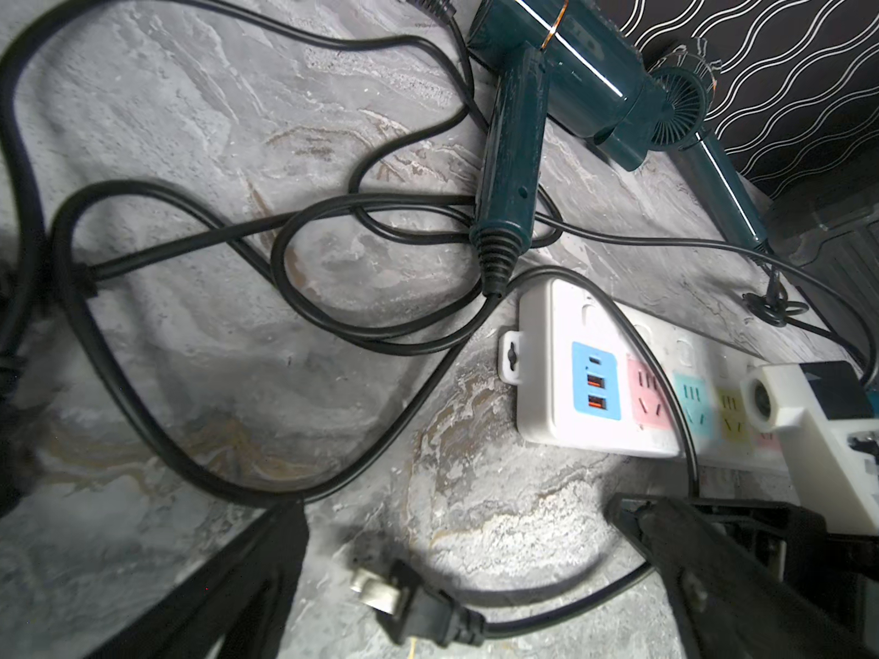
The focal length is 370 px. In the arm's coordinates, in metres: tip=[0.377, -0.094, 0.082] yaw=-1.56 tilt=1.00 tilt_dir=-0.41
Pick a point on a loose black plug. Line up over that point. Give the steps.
Loose black plug: pixel (413, 604)
Going straight down, the gripper lands at: (390, 505)
Gap right in the picture ≈ 0.000 m
Gap up in the picture ≈ -0.026 m
Picture right, in the arm's axes = (cos(yaw), sin(yaw)) = (cos(-1.56), sin(-1.56)) = (0.011, -1.000)
Picture up, in the arm's axes = (-sin(yaw), cos(yaw)) = (1.000, 0.011)
Move = gap right × picture right + gap up × picture up = 0.000 × (0.011, -1.000) + (-0.026) × (1.000, 0.011) = (-0.026, 0.000) m
Target = tip + move = (0.377, -0.094) + (-0.026, 0.000) = (0.351, -0.094) m
Distance to move = √((-0.026)² + 0.000²) = 0.026 m
Lined up before moving (within 0.02 m)? 0.026 ≥ 0.02, so no
